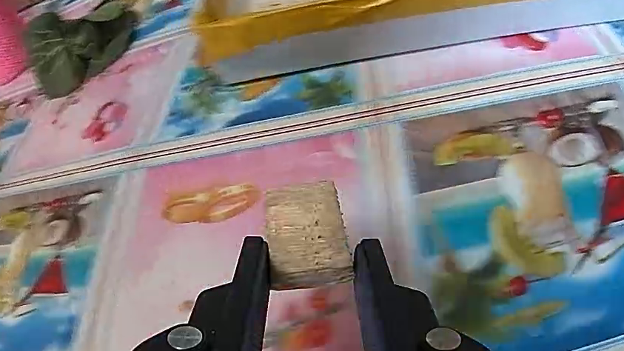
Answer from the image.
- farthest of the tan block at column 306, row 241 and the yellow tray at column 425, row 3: the yellow tray
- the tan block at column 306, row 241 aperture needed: 2.1 centimeters
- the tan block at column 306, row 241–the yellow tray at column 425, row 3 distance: 16.5 centimeters
